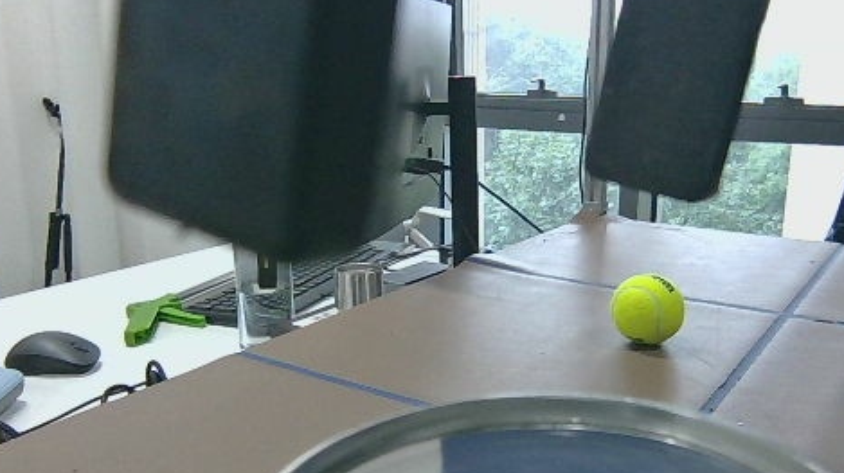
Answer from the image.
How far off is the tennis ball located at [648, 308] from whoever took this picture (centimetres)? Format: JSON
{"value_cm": 76.1}
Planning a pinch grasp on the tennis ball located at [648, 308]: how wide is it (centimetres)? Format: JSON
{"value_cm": 6.6}
